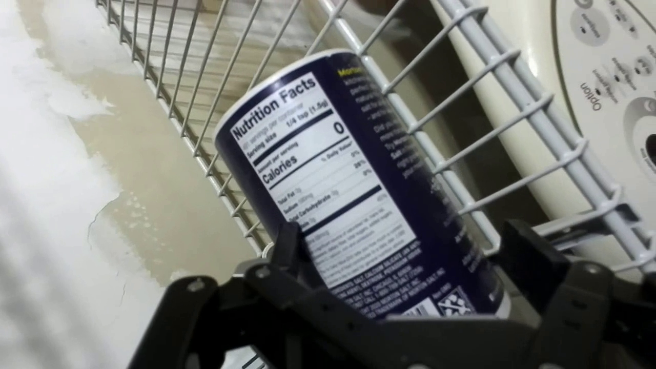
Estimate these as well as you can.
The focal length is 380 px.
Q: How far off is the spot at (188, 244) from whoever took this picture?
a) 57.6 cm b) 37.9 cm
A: b
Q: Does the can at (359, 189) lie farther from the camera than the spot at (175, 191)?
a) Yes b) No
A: b
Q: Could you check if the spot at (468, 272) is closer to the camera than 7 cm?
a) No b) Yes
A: a
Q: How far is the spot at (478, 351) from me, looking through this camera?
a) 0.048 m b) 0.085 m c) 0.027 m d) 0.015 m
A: b
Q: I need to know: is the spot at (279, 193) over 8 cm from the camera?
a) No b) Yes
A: b
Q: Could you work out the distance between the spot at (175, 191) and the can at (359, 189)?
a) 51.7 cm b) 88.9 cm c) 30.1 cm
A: c
